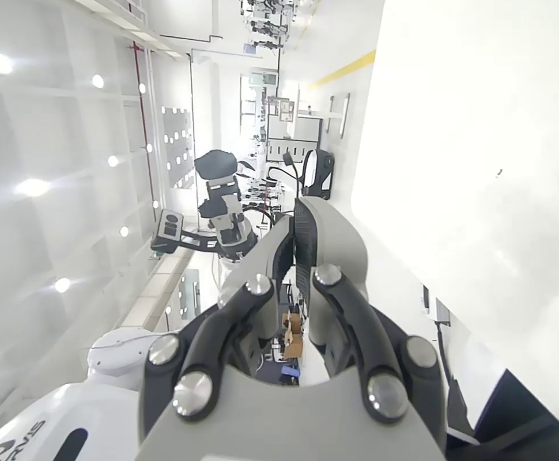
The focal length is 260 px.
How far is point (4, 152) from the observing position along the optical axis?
4.00 meters

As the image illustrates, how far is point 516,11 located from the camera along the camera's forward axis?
266 mm

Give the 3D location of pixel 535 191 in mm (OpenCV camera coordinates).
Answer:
(272, -42, 254)

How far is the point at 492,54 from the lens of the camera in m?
0.30

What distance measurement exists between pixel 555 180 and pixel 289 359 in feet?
17.24

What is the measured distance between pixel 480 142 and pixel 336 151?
2.90m

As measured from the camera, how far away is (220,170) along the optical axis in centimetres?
38.3

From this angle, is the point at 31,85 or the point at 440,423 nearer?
the point at 440,423

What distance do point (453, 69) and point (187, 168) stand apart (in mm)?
8035

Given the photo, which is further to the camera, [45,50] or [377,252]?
[45,50]

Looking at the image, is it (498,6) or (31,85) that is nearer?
(498,6)

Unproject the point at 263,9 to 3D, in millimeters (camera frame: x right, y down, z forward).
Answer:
(-323, -4655, 5057)

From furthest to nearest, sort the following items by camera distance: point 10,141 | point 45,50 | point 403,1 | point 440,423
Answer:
1. point 45,50
2. point 10,141
3. point 403,1
4. point 440,423

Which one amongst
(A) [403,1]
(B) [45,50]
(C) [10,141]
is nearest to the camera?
(A) [403,1]

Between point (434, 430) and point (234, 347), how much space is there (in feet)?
0.17

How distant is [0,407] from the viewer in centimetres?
416.0

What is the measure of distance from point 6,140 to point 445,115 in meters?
5.77

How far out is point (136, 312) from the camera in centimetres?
649.9

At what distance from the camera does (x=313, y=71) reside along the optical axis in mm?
4178

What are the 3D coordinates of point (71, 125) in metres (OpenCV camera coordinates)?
(-3.915, -2.024, 4.976)

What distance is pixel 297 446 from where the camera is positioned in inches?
2.15

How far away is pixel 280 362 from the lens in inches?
191.02

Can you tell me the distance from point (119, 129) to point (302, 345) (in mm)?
6212
